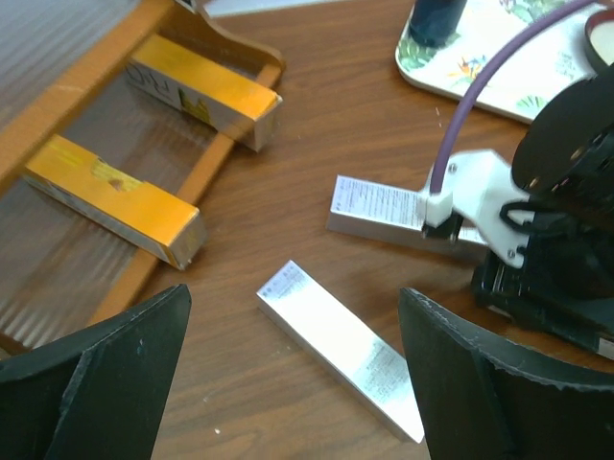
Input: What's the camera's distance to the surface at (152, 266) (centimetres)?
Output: 32.9 cm from the camera.
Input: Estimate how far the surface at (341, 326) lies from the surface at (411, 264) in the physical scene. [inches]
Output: approx 4.5 in
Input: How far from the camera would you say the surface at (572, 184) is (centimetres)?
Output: It's roughly 15.3 cm from the lens.
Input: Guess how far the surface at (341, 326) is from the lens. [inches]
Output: I'd say 12.1 in.
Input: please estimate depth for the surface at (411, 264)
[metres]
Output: Its depth is about 0.379 m.
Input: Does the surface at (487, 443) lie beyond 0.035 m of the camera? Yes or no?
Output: yes
